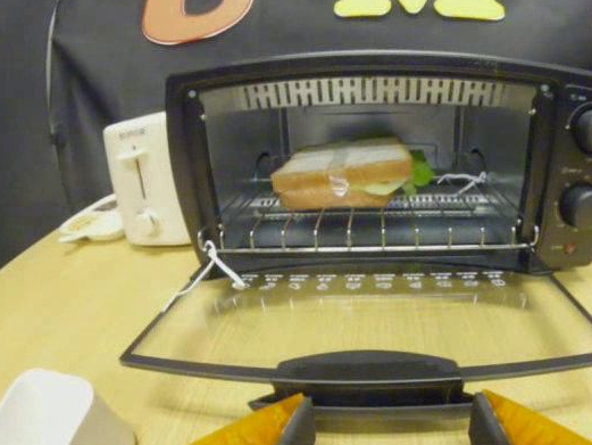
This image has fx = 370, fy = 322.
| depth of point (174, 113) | 236 millimetres |
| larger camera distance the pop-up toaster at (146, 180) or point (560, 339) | The pop-up toaster at (146, 180) |
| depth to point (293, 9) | 612 millimetres |
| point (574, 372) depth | 143 millimetres |
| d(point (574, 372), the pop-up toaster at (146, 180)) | 396 millimetres |
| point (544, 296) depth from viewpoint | 214 millimetres |
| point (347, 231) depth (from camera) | 277 millimetres |
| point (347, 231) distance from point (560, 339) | 177 millimetres |
